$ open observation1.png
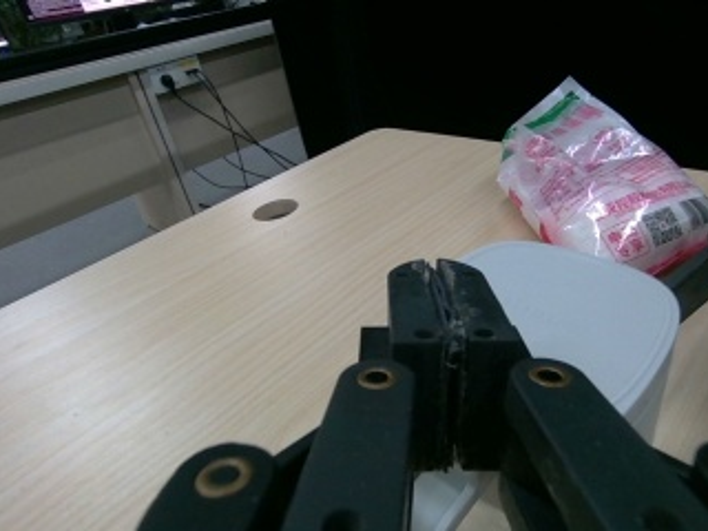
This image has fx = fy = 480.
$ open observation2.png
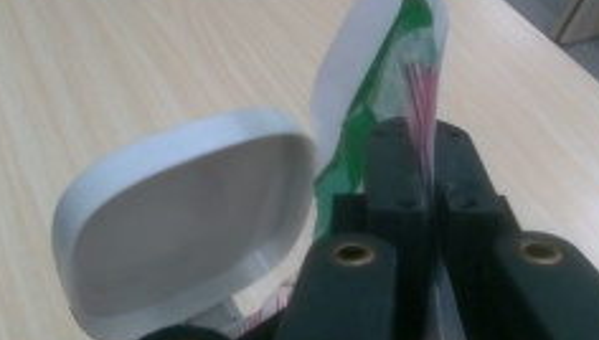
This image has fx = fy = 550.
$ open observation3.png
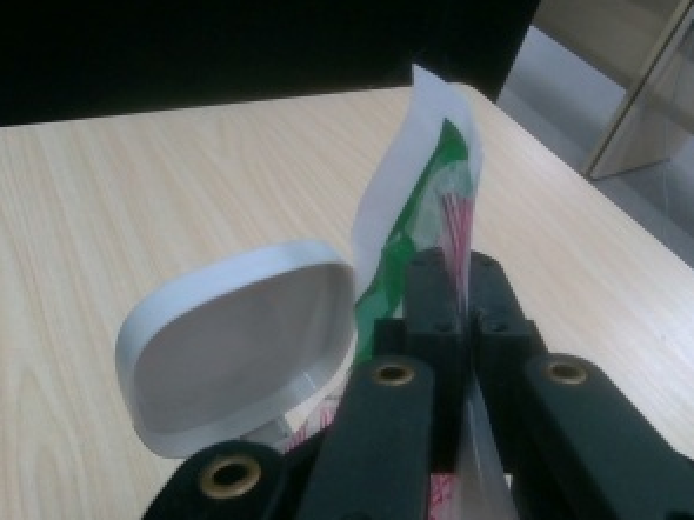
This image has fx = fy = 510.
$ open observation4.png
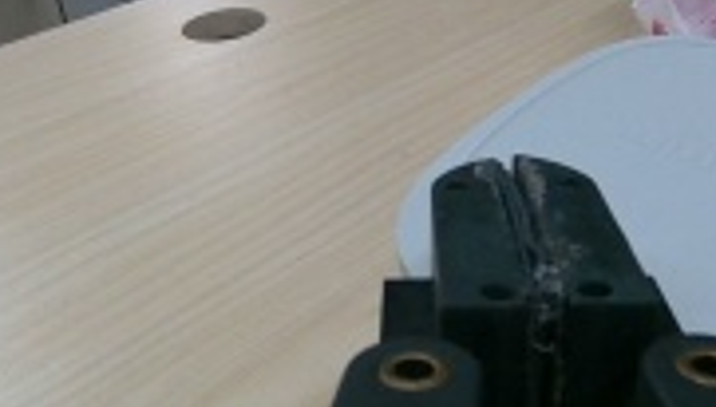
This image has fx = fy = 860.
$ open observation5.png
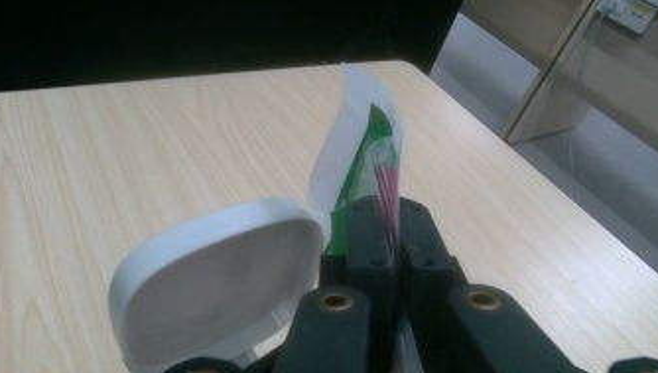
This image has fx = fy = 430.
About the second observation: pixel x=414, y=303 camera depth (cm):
8.0
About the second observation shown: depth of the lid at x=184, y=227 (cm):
16.1
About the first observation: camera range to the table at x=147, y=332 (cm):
37.6
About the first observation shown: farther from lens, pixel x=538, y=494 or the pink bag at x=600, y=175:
pink bag at x=600, y=175
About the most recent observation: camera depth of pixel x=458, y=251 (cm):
39.7
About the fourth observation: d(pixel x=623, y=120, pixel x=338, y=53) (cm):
34.1
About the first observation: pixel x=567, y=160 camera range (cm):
35.6
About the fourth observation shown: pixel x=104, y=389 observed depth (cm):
27.1
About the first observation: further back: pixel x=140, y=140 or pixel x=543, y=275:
pixel x=140, y=140
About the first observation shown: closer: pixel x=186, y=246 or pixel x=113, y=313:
pixel x=113, y=313
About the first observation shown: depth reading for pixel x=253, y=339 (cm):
34.3
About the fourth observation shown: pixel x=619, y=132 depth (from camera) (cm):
12.9
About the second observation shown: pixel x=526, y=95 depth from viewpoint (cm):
47.4
